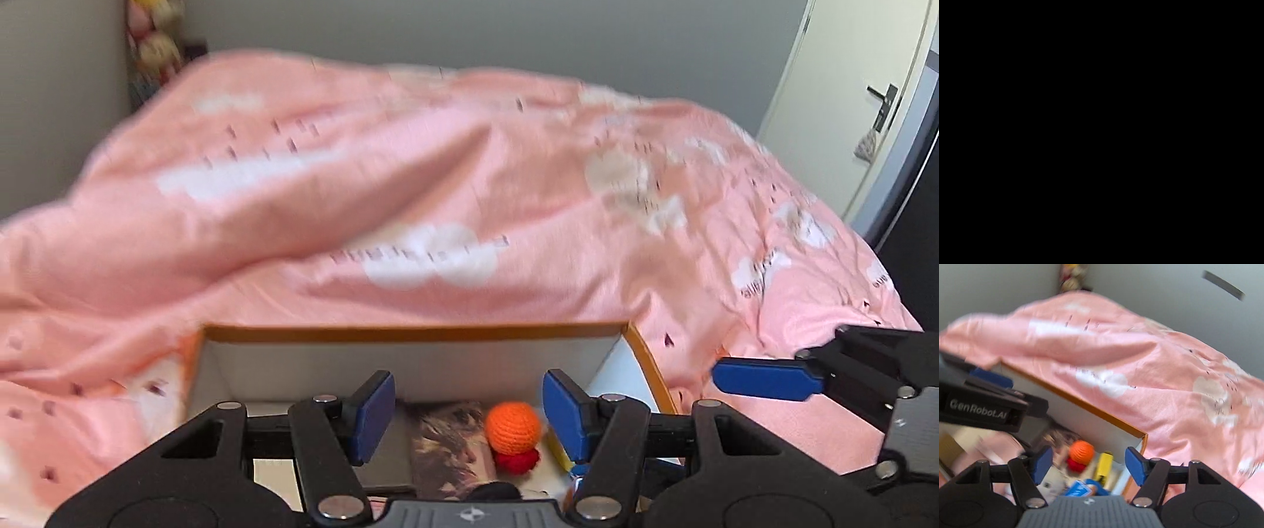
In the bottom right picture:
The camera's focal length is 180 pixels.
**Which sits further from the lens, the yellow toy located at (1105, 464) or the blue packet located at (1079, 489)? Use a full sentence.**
Of the blue packet located at (1079, 489) and the yellow toy located at (1105, 464), the camera is farther from the yellow toy.

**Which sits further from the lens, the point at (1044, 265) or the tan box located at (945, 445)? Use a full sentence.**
Of the tan box located at (945, 445) and the point at (1044, 265), the camera is farther from the point at (1044, 265).

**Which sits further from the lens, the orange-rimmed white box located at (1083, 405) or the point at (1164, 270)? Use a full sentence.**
Of the point at (1164, 270) and the orange-rimmed white box located at (1083, 405), the camera is farther from the point at (1164, 270).

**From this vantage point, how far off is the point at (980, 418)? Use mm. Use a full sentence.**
The distance from the camera to the point at (980, 418) is 82 mm.

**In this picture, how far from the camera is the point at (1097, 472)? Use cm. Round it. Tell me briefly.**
The point at (1097, 472) sits 27 cm from the camera.

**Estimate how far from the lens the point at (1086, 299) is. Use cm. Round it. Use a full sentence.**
The distance from the camera to the point at (1086, 299) is 87 cm.

